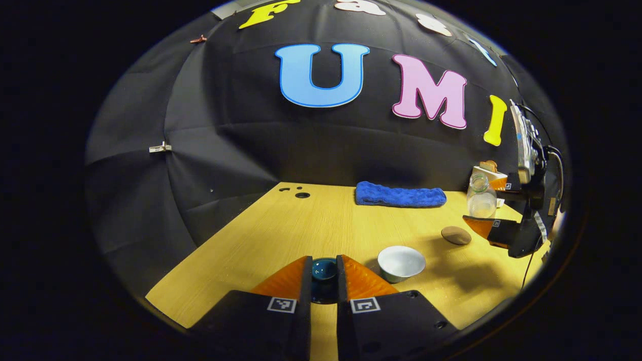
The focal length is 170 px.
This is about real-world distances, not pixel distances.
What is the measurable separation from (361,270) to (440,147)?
0.645 m

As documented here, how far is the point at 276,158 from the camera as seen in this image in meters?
0.624

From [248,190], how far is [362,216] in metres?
0.492

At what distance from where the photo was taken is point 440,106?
42.9 centimetres

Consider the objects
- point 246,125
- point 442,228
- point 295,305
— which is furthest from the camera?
point 246,125

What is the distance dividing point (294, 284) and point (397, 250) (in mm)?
214

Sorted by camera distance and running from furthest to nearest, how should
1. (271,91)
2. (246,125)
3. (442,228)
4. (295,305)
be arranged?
(246,125), (271,91), (442,228), (295,305)

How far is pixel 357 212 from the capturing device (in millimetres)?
463

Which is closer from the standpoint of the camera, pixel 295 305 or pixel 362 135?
pixel 295 305

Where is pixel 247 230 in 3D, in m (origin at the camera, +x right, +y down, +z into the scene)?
(-0.176, 0.136, 0.345)

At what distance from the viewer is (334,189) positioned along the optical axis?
0.645 metres

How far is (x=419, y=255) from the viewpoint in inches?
7.94

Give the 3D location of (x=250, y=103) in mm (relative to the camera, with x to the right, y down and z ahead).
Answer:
(-265, -332, 512)

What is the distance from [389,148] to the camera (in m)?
0.551

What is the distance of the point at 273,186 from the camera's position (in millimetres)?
688

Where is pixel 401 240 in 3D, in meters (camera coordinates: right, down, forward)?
(0.185, 0.156, 0.316)

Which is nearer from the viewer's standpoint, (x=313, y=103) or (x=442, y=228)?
(x=442, y=228)

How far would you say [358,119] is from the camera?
51.8 centimetres

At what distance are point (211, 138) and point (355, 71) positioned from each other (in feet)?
2.020

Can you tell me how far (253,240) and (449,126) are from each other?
78.1 centimetres

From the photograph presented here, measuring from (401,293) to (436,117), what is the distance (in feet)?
2.150

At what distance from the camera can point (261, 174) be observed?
65.3cm

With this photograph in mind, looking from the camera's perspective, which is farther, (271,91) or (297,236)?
(271,91)
